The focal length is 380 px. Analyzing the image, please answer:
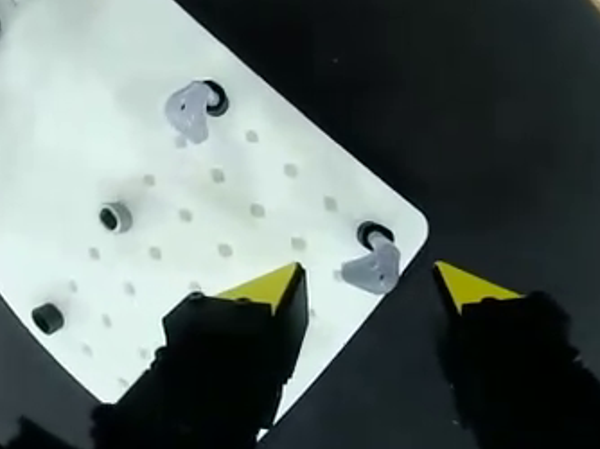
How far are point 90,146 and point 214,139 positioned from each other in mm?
54

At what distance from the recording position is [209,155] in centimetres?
14.0

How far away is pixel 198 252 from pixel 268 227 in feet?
0.095

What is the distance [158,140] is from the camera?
0.139 m

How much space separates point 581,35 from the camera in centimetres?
15.1

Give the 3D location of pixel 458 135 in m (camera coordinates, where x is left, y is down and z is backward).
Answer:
(-0.068, -0.037, -0.150)

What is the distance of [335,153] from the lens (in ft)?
0.466

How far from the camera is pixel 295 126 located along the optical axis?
0.141 metres

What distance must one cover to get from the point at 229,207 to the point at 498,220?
0.114 meters

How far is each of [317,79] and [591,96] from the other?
152mm

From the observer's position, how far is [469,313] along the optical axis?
3.55 inches

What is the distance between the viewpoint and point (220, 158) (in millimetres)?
140

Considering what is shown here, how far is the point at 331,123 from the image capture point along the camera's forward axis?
147 mm

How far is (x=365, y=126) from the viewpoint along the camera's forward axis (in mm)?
148

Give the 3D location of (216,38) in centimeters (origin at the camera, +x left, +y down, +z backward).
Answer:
(3.6, -7.1, -13.7)

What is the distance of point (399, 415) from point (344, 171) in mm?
114

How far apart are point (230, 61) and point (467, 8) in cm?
11.5

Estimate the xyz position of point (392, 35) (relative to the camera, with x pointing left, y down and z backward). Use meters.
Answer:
(-0.038, -0.081, -0.145)
